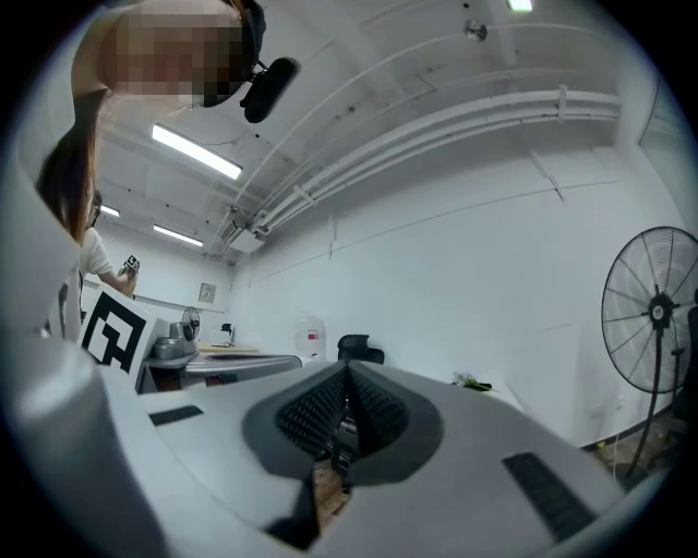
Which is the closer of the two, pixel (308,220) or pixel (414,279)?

pixel (414,279)

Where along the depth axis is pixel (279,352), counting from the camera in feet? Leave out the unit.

7.4

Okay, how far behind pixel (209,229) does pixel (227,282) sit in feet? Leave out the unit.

4.3

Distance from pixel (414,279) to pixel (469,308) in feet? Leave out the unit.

1.7

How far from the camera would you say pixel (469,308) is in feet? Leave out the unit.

3.6

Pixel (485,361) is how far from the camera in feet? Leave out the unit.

3.0

